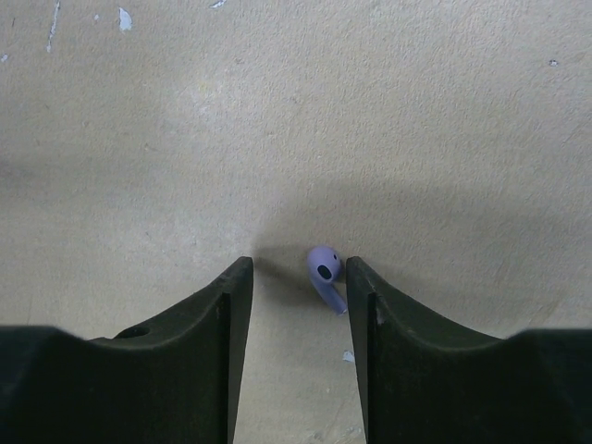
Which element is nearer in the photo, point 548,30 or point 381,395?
point 381,395

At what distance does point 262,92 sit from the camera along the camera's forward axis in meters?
0.14

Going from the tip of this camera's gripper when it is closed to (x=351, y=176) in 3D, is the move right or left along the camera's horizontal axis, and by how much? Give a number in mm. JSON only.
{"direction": "right", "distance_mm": 20}

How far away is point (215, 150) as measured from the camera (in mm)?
144

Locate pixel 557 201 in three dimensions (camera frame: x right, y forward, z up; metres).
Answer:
(0.096, 0.136, 0.010)

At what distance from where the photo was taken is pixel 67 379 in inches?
1.52

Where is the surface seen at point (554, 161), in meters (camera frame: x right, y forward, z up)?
(0.093, 0.132, 0.024)

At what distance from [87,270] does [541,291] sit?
19.9 cm

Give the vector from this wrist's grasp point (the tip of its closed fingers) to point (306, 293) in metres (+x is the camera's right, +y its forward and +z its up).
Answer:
(0.003, 0.009, -0.013)

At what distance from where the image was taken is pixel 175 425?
0.07m

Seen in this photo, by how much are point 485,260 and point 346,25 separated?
10.4cm

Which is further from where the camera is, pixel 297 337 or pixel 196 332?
pixel 297 337

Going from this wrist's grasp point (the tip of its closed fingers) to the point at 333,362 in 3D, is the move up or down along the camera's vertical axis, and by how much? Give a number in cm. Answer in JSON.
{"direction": "down", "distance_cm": 4.7}

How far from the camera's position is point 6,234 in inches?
6.55

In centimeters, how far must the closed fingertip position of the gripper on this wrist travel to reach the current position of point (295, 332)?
3.6

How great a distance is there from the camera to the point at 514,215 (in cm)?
13.9

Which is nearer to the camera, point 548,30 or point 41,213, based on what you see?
point 548,30

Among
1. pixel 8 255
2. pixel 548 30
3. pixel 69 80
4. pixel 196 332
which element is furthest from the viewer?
pixel 8 255

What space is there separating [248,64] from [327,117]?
0.04 m

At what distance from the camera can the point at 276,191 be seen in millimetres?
146

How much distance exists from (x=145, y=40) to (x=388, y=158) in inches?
3.99

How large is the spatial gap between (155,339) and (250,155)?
90mm

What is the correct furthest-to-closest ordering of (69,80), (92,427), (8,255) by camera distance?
(8,255), (69,80), (92,427)

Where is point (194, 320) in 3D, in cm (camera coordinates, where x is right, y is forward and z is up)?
(-2.5, 8.3, -2.2)

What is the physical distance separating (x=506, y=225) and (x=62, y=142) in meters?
0.18

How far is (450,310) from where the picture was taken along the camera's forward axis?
15.4 centimetres

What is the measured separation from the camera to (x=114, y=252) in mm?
163
